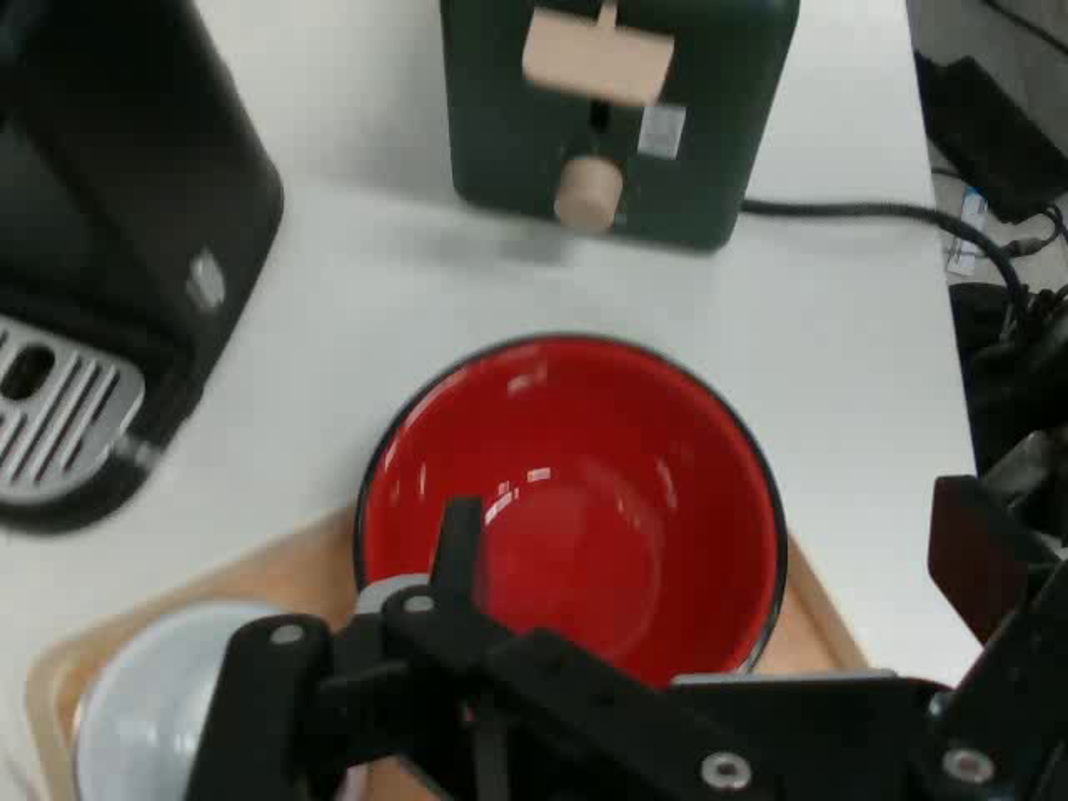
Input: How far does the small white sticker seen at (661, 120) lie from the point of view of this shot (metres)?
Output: around 0.392 metres
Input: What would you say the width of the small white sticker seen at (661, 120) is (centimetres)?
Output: around 1.6 centimetres
